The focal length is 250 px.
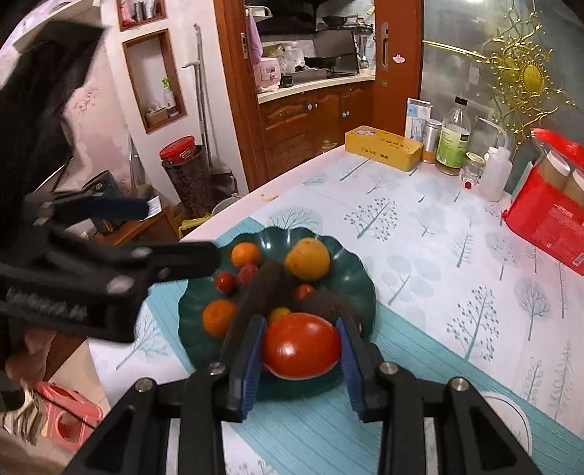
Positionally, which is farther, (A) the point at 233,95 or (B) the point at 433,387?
(A) the point at 233,95

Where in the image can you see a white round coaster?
(512, 422)

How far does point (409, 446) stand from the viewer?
0.127 ft

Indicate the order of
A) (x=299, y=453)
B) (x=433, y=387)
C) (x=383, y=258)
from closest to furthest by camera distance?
(x=433, y=387)
(x=299, y=453)
(x=383, y=258)

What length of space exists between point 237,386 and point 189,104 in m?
1.55

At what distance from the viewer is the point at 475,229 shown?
360 mm

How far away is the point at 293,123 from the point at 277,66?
387 millimetres

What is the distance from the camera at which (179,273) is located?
98 mm

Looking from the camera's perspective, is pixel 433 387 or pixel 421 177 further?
pixel 421 177

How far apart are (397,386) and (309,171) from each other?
0.50 metres

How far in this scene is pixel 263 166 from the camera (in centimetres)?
130.8

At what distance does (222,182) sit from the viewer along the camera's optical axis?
1.45 m

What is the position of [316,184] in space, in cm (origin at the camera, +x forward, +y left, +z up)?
(48.4, -4.9, 10.8)

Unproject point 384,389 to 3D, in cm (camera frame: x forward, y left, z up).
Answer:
(6.6, -3.1, -5.0)

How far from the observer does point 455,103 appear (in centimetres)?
39.8

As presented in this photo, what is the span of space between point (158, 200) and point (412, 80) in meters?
1.31

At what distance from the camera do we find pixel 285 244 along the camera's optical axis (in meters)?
0.35

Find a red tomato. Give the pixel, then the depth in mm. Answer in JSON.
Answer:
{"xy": [301, 351], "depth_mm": 97}

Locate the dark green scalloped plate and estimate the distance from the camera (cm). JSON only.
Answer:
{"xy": [356, 278], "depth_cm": 29.1}

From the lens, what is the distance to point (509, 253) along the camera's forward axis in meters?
0.31
